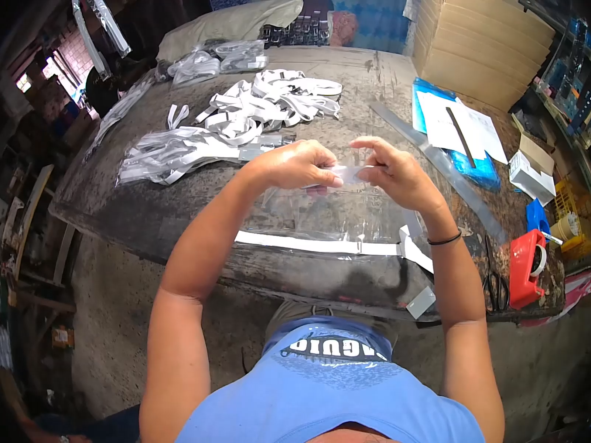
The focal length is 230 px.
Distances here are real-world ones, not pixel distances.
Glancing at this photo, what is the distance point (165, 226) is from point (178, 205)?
75 millimetres

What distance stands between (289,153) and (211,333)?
49.42 inches

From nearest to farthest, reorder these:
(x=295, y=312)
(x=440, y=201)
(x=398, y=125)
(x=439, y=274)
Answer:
(x=440, y=201) < (x=439, y=274) < (x=295, y=312) < (x=398, y=125)

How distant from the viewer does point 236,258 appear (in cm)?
52.4

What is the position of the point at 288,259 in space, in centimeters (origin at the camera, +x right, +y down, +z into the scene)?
(-1.7, 8.6, 51.0)

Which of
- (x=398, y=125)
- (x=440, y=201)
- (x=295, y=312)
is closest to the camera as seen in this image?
(x=440, y=201)

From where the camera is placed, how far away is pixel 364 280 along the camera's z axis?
18.37 inches

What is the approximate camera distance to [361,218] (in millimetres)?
537

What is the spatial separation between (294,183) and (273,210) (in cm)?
27.8

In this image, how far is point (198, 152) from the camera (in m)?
0.605

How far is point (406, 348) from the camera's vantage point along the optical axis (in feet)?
3.200

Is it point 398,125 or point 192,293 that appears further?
point 398,125

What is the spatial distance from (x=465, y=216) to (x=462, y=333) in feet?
1.305

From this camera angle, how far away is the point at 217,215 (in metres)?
0.275

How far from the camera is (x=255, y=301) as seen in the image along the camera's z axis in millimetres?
1188

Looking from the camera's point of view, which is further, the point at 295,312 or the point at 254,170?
the point at 295,312

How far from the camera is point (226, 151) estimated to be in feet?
2.016

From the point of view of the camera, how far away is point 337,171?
1.078 feet

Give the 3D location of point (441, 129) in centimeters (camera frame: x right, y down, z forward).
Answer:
(49.7, -32.0, 61.1)

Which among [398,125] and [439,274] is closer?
[439,274]

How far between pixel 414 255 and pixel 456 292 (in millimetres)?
212

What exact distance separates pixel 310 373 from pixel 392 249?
0.348m

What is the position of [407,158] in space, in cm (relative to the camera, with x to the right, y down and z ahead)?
(14.9, -8.6, 26.9)
